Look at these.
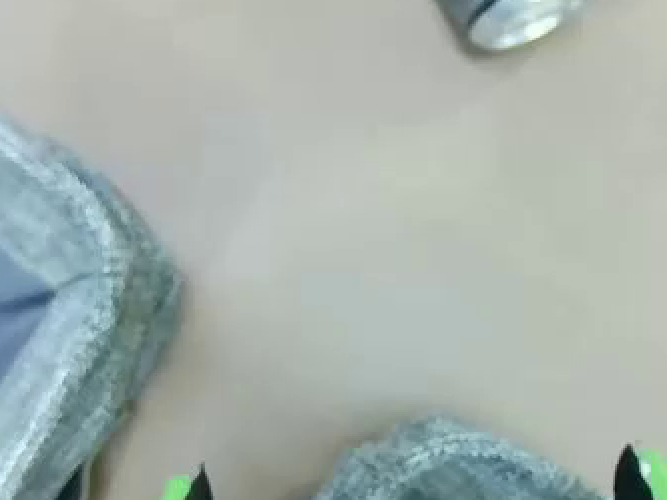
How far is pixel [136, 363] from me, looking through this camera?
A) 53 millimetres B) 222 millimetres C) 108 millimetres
B)
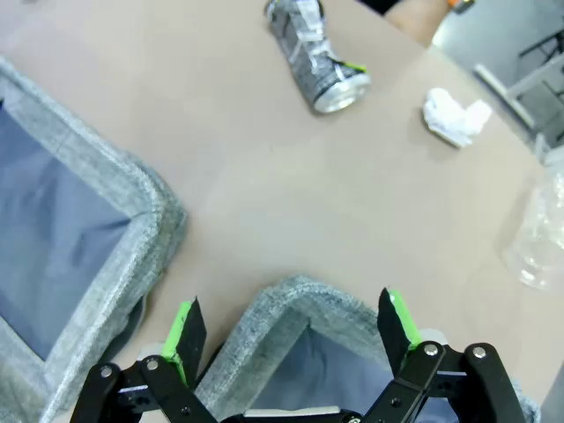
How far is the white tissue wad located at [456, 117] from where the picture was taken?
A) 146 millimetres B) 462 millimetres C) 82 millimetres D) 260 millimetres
D)
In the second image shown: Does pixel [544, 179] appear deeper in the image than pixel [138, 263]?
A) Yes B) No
A)
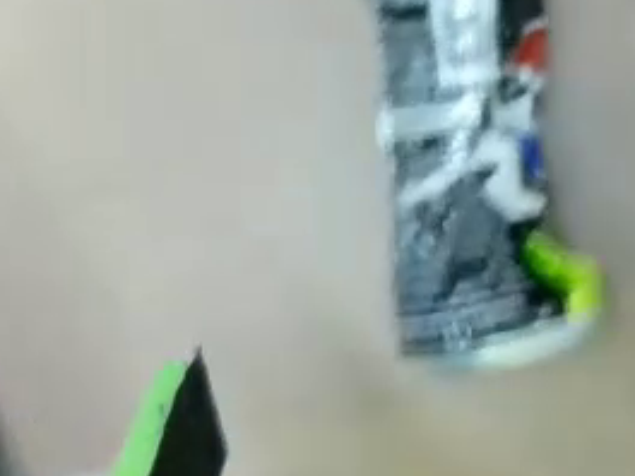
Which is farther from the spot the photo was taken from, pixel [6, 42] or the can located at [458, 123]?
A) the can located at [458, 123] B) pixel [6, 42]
B)
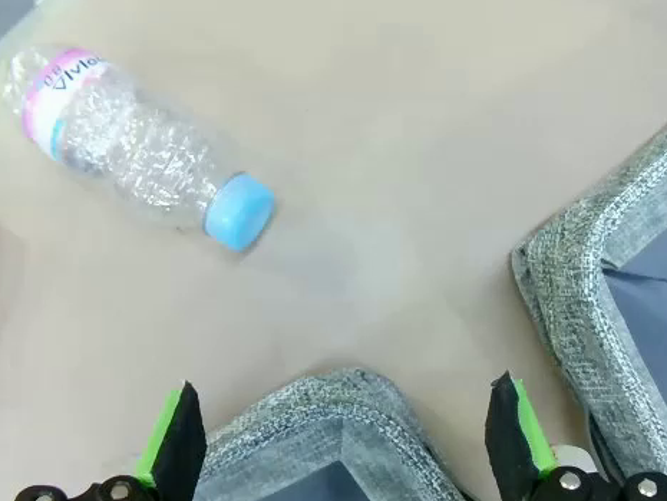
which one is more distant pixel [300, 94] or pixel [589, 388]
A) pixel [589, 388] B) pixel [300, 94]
B)
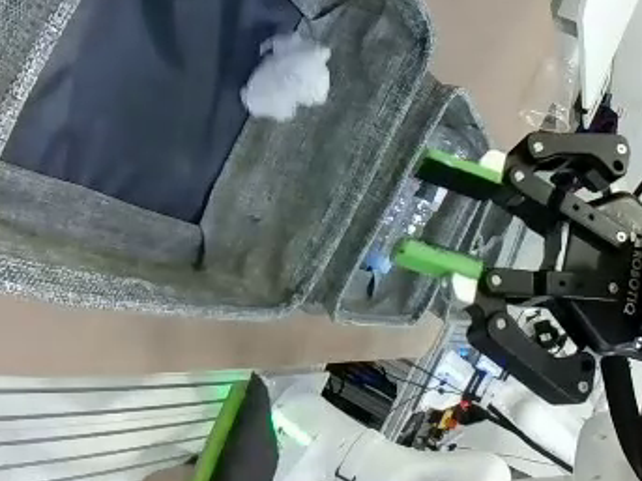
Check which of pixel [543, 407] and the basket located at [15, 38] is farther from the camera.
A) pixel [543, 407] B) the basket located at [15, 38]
A)
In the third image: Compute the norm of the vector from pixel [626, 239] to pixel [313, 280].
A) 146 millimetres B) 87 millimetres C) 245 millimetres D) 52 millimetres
B)
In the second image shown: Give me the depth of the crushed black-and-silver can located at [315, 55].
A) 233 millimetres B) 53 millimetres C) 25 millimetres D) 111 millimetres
A)
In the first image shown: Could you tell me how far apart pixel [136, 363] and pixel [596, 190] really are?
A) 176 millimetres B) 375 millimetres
A)
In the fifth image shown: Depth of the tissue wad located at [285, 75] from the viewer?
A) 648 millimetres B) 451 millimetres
B)
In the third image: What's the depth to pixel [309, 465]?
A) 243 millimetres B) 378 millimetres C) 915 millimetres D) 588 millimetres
A)
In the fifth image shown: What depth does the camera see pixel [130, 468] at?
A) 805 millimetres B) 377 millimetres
A)
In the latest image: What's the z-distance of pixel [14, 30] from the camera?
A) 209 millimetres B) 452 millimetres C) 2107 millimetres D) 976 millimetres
A)
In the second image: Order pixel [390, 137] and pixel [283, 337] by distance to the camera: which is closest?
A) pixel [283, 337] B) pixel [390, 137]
A)
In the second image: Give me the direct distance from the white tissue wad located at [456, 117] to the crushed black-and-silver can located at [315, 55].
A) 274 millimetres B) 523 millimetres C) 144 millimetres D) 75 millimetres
C)
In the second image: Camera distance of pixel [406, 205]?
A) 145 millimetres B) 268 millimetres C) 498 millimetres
B)
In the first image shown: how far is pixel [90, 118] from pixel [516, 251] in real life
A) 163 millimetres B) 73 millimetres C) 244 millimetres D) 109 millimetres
A)
